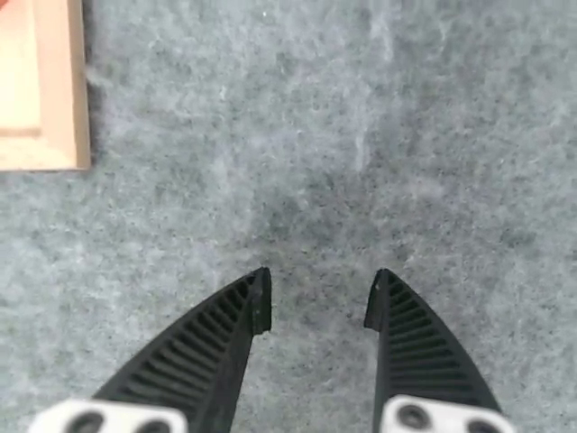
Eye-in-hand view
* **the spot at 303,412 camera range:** 0.14 m
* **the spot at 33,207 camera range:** 0.13 m
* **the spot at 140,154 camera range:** 0.13 m
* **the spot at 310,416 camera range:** 0.14 m
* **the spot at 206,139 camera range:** 0.13 m
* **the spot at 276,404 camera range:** 0.14 m
